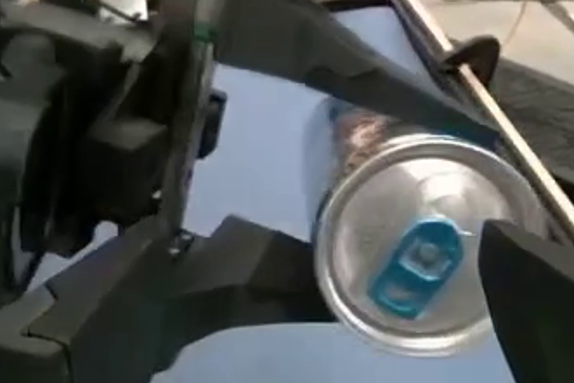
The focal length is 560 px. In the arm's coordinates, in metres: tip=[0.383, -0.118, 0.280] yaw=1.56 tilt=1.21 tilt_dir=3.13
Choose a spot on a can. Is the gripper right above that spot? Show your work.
Can: pixel (410, 188)
Going straight down, the gripper lands: below the image
Gap right in the image ~ 0.022 m
Gap up in the image ~ 0.031 m
Image right, in the arm's axes = (cos(yaw), sin(yaw)) = (cos(1.56), sin(1.56)) = (0.011, 1.000)
Image up, in the arm's axes = (-sin(yaw), cos(yaw)) = (-1.000, 0.011)
Move = gap right * image right + gap up * image up = 0.022 * (0.011, 1.000) + 0.031 * (-1.000, 0.011) = (-0.031, 0.022) m
New position = tip + move = (0.383, -0.118) + (-0.031, 0.022) = (0.352, -0.096) m
Distance to move = sqrt((-0.031)**2 + 0.022**2) = 0.038 m
Lined up (within 0.02 m)? 0.038 >= 0.02, so no
